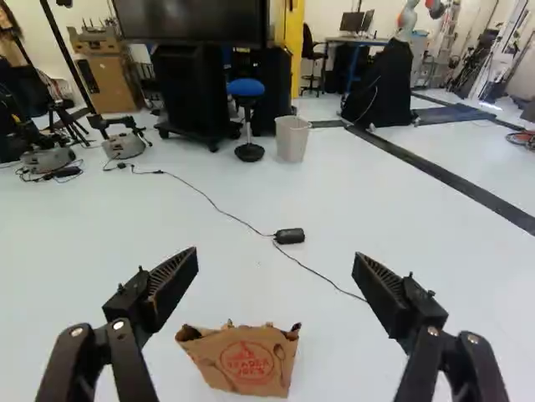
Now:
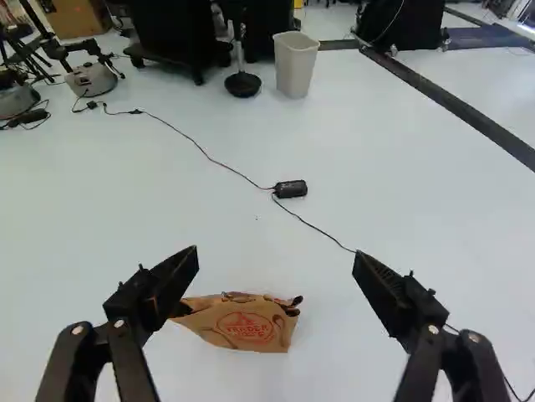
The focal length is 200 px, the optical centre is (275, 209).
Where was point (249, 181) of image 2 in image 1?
[252, 229]
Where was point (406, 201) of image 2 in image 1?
[395, 247]
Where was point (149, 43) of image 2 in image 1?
[174, 120]
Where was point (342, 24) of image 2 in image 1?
[329, 109]
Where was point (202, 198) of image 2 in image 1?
[210, 243]
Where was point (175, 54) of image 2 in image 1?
[197, 129]
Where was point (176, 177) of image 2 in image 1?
[188, 225]
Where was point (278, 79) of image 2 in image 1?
[279, 148]
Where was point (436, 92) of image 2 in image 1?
[412, 158]
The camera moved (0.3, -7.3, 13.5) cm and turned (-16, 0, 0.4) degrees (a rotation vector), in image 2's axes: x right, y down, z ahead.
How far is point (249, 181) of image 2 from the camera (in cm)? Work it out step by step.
In image 1: (252, 229)
Lens distortion: small
Corrected for the turn = (252, 229) rotated by (16, 0, -0.4) degrees = (252, 173)
Disparity in y = 173 - 181 = -8 px, too small to triangulate
Depth by eye: about 121.7 cm
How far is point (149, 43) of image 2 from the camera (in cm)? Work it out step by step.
In image 1: (174, 120)
Lens distortion: small
Corrected for the turn = (174, 120) rotated by (16, 0, -0.4) degrees = (154, 42)
Disparity in x = 154 - 149 = 5 px, too small to triangulate
Depth by eye: about 173.2 cm
